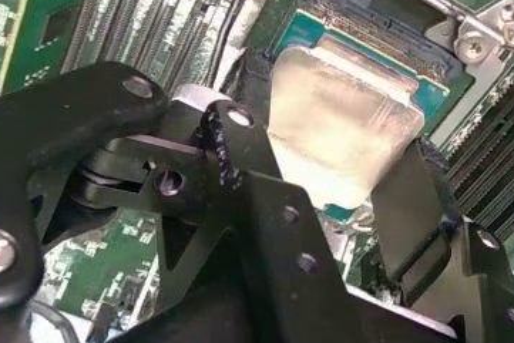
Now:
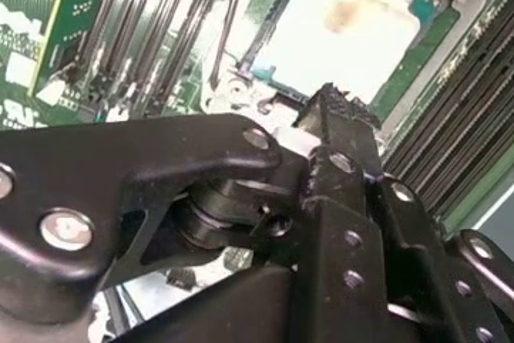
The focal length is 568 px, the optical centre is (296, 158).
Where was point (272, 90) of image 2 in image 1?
hidden
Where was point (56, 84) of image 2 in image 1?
hidden
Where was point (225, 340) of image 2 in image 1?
on the gripper
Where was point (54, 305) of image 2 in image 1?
on the gripper
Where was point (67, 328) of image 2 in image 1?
on the gripper
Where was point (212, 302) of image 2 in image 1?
on the gripper
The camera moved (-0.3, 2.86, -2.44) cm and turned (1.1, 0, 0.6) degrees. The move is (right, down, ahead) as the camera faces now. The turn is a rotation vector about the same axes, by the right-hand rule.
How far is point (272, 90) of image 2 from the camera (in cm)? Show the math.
Match in image 1: hidden, so can't triangulate
Depth ≈ 20.8 cm
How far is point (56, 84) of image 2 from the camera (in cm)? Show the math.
Match in image 1: hidden, so can't triangulate
Depth ≈ 19.0 cm
